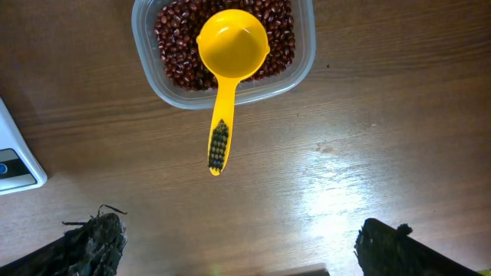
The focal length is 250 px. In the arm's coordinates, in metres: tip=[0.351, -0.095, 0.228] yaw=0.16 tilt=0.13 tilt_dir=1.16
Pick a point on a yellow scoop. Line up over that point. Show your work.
Yellow scoop: pixel (232, 37)
Going straight down, the gripper lands at: (233, 124)
Offset right in the image ≈ 0.002 m
Offset up in the image ≈ 0.080 m
Image right, in the arm's axes = (cos(yaw), sin(yaw)) = (cos(0.16), sin(0.16)) = (0.987, 0.159)
Image up, in the arm's axes = (-sin(yaw), cos(yaw)) = (-0.159, 0.987)
Move = offset right * image right + offset up * image up = 0.002 * (0.987, 0.159) + 0.080 * (-0.159, 0.987) = (-0.011, 0.079) m
Goal = tip + move = (0.351, -0.095) + (-0.011, 0.079) = (0.340, -0.016) m
Distance to move = sqrt((-0.011)^2 + 0.079^2) = 0.080 m
Already lined up (within 0.02 m)? 0.080 >= 0.02, so no
